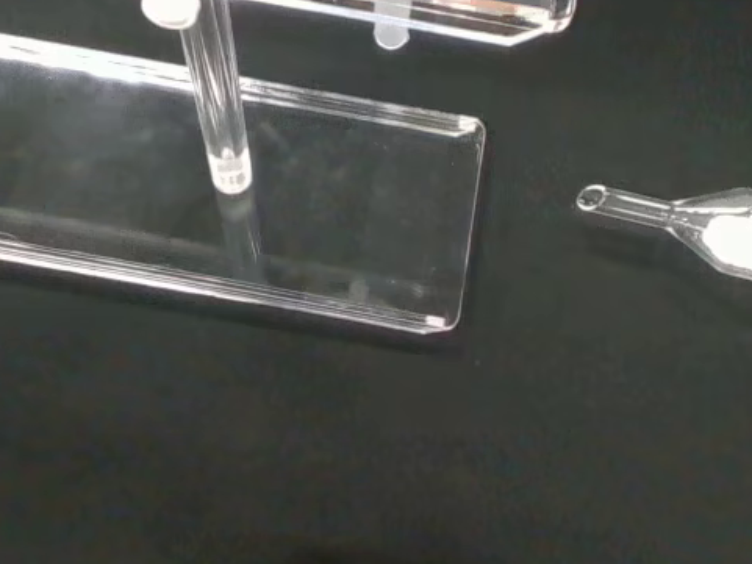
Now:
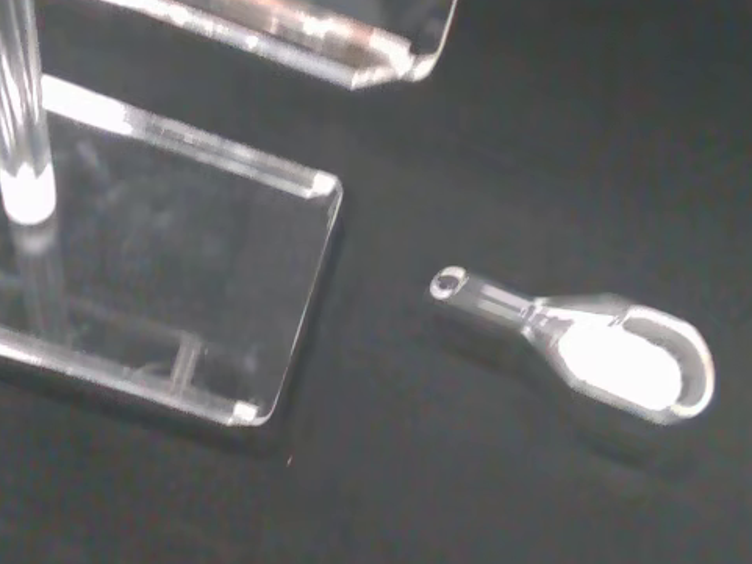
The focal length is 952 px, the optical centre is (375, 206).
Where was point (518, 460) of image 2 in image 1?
[675, 339]
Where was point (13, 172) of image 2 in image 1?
[218, 155]
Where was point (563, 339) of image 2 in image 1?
[706, 231]
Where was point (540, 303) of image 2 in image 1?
[679, 204]
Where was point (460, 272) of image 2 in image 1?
[602, 187]
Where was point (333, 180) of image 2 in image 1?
[476, 120]
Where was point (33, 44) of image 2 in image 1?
[232, 51]
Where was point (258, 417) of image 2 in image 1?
[447, 325]
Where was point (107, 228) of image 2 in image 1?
[294, 189]
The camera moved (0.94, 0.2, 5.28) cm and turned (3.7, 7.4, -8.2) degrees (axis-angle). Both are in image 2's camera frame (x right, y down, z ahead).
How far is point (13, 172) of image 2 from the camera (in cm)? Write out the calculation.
Same point in image 1: (218, 155)
Lens distortion: small
With the camera's turn undone = (218, 155) rotated by (-3.7, -7.4, 8.2) degrees = (94, 184)
Shift in x = 94 - 13 = 81 px
Pixels from centre = 94 - 375 = -281 px
Depth = (focal length * move right - pixels from centre * move ahead) / shift = (952 * 0.94 - (-281) * 5.28) / 81 = (894.88 - (-1483.68)) / 81 = 2378.56 / 81 = 29.4 cm
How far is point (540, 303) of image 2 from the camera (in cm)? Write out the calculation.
Same point in image 1: (679, 204)
Lens distortion: small
With the camera's turn undone = (679, 204) rotated by (-3.7, -7.4, 8.2) degrees = (542, 298)
Shift in y = 298 - 303 = -5 px, too small to triangulate
Depth by eye ~ 35.9 cm
